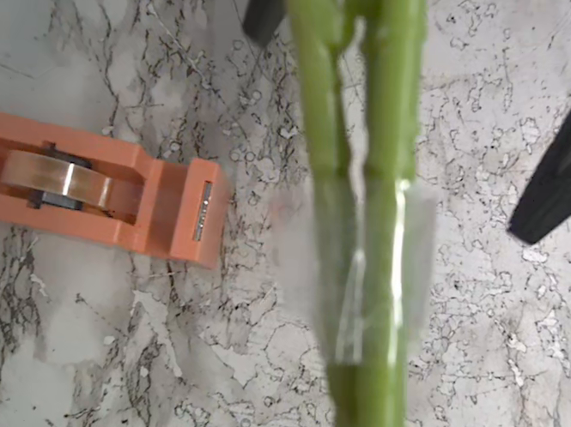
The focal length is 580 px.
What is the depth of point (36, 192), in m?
0.24
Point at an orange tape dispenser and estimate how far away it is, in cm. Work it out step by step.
Location: (39, 176)
Edge pixels: (74, 237), (98, 135)
Span in pixels = sqrt((98 - 74)**2 + (237 - 135)**2) = 105 px
Real span ~ 4.2 cm
Depth = focal length * real span / span in pixels = 580 * 4.2 / 105 = 23.2 cm
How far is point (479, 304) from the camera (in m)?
0.32
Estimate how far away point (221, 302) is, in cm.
30.4
